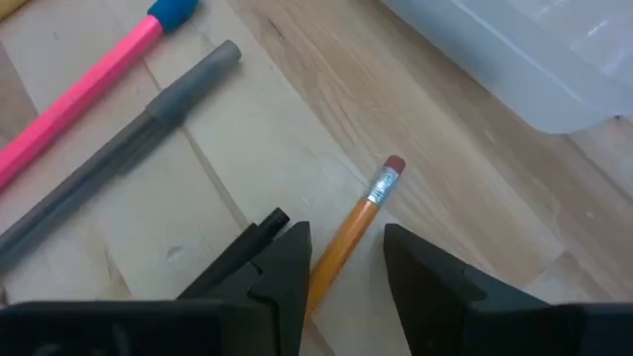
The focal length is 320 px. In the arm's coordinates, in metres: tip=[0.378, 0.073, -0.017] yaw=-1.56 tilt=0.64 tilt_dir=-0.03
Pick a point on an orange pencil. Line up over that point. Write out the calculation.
Orange pencil: at (358, 226)
Going straight down, the gripper lands at: (348, 234)
Gap right in the image ≈ 0.003 m
Gap up in the image ≈ 0.002 m
Image right, in the arm's axes = (cos(yaw), sin(yaw)) = (cos(-1.56), sin(-1.56)) = (0.011, -1.000)
Image up, in the arm's axes = (-sin(yaw), cos(yaw)) = (1.000, 0.011)
Move = gap right × image right + gap up × image up = 0.003 × (0.011, -1.000) + 0.002 × (1.000, 0.011) = (0.002, -0.003) m
Target = tip + move = (0.378, 0.073) + (0.002, -0.003) = (0.380, 0.070) m
Distance to move = √(0.002² + (-0.003)²) = 0.004 m
Lined up already (within 0.02 m)? 0.004 < 0.02, so yes
